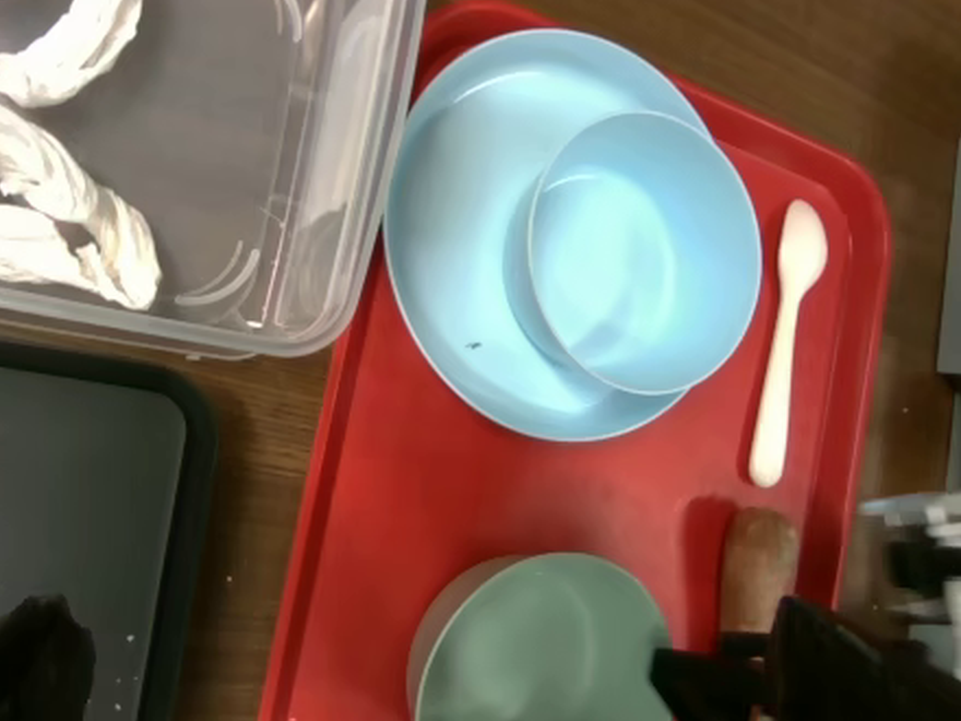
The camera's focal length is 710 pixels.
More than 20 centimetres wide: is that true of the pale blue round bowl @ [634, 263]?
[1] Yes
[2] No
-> 2
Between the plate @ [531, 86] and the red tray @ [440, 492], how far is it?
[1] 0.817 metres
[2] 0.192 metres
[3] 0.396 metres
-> 2
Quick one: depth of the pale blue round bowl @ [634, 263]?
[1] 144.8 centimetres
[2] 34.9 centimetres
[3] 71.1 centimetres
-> 2
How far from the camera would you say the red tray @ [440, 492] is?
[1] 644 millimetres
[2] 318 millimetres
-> 2
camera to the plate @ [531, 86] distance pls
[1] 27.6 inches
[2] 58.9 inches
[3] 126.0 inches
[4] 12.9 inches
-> 4
